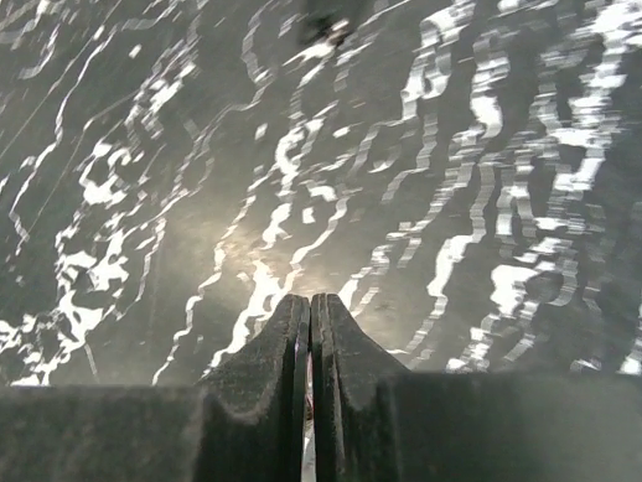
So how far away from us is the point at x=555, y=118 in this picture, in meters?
Close to 0.401 meters.
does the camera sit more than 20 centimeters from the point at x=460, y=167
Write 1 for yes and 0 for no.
1
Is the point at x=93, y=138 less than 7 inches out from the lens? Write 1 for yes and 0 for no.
0
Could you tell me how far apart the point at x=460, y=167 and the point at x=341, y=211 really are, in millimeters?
Roughly 103 millimeters.
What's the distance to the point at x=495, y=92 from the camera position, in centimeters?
Estimated at 39.2 centimeters.
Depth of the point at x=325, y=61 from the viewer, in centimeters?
36.6 centimeters.
